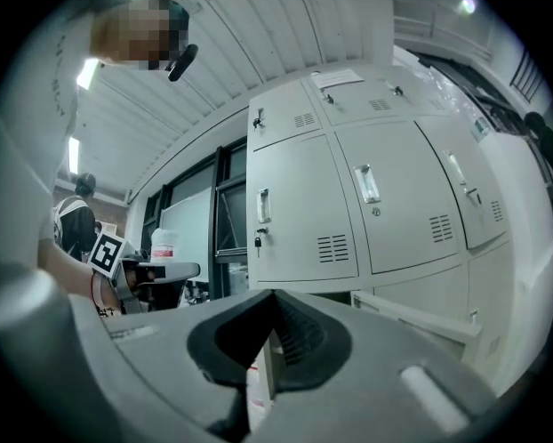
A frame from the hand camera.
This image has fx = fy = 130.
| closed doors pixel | column 301, row 217 |
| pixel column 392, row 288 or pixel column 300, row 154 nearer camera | pixel column 392, row 288 |
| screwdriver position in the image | screwdriver not visible |
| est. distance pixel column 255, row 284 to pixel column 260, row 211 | 21.4cm |
